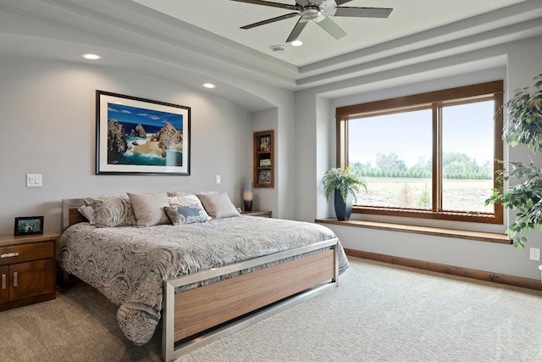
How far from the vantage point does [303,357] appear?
2.21 m

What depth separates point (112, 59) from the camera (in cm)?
377

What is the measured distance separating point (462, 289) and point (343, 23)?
3112 millimetres

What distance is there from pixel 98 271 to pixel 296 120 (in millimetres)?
3915

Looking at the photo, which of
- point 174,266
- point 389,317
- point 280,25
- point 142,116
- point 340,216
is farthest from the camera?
point 340,216

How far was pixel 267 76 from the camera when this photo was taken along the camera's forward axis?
15.9 ft

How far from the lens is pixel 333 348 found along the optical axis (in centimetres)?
233

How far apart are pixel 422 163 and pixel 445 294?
6.83 feet

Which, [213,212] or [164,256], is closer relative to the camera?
[164,256]

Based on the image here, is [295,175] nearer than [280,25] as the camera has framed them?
No

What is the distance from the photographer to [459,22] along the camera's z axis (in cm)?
351

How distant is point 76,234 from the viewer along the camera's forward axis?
338cm

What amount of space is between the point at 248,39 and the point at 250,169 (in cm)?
239

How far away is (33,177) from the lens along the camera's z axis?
3.52 m

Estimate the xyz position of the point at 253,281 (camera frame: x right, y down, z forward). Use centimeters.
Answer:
(-14, 82, 275)

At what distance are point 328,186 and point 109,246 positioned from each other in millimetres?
3375

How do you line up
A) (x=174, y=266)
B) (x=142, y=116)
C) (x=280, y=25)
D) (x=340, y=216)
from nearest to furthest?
(x=174, y=266), (x=280, y=25), (x=142, y=116), (x=340, y=216)

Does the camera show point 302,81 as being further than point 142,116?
Yes

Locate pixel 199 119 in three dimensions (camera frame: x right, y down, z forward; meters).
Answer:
(-1.08, -0.93, 5.04)

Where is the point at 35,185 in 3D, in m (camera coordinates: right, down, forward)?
(-2.49, 0.04, 3.54)

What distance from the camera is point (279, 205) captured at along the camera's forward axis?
5.48 m

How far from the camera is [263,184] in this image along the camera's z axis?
5.66m

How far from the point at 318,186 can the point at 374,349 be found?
3325 millimetres
